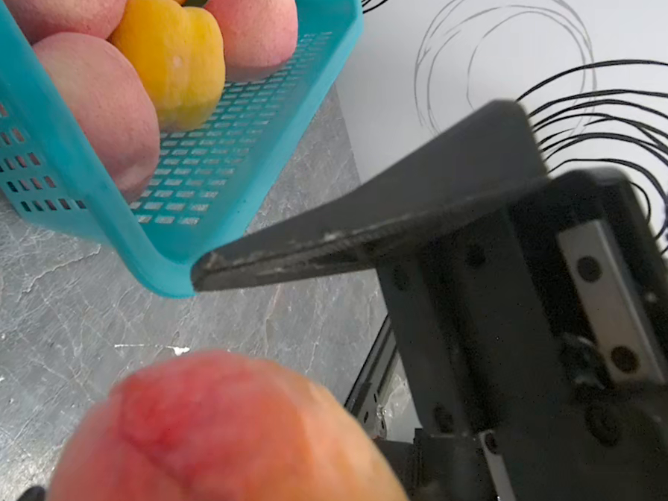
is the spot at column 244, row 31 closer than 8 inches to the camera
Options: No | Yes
No
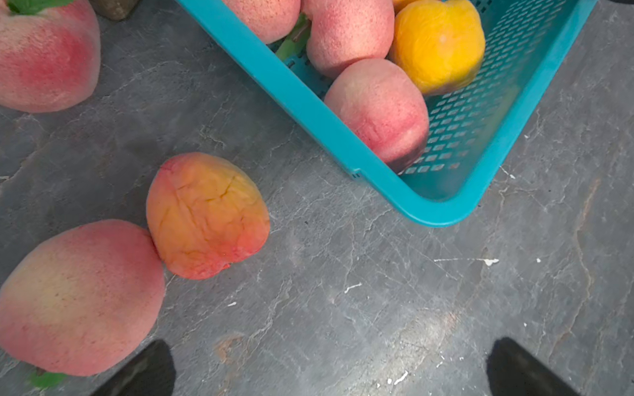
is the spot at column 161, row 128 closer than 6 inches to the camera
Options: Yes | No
No
